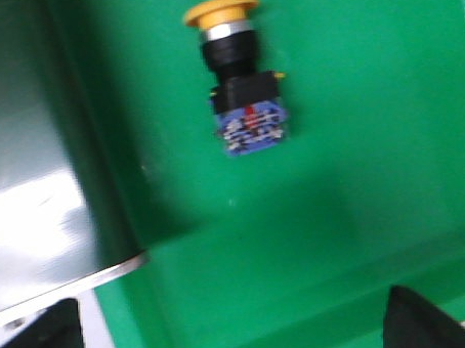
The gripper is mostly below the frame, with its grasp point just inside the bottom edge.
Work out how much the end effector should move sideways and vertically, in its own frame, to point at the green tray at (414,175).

right: 10.1 centimetres / down: 2.1 centimetres

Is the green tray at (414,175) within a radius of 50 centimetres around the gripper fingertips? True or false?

true

